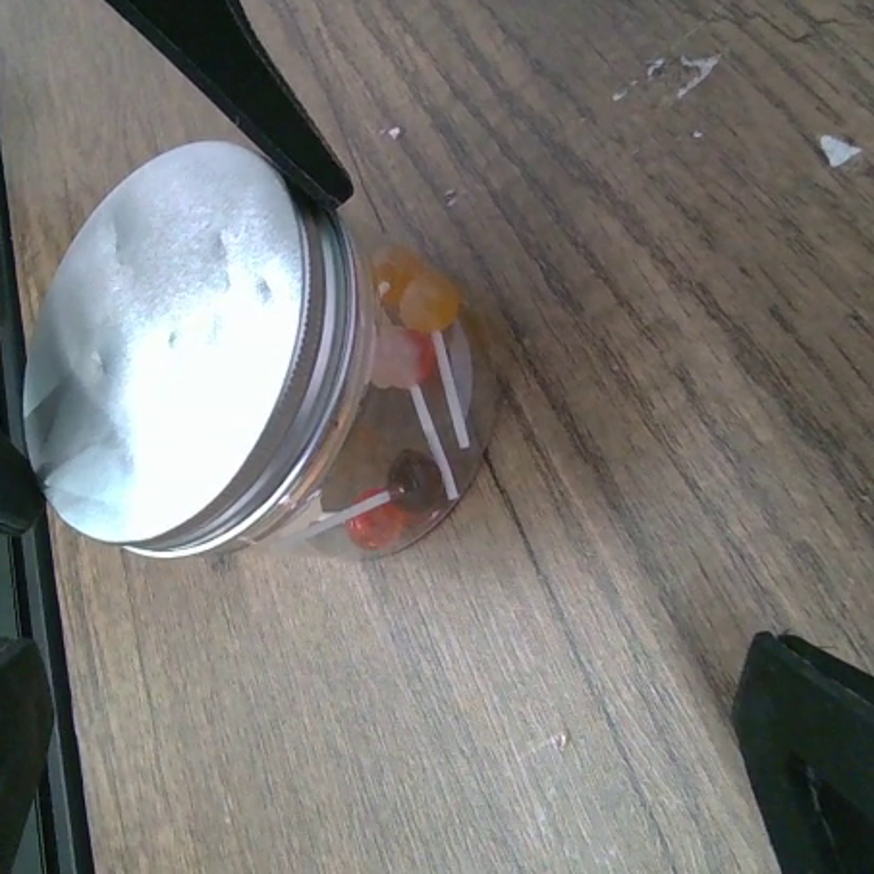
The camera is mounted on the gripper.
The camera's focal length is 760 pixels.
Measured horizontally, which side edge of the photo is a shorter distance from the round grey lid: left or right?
left
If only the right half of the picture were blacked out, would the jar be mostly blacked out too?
no
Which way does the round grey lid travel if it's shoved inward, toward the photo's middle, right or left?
right
